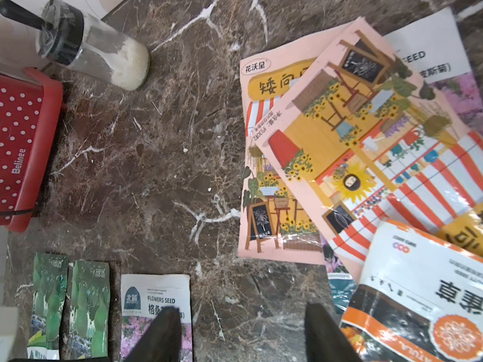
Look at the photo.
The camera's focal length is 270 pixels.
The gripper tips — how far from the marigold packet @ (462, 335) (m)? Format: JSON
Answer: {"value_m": 0.139}
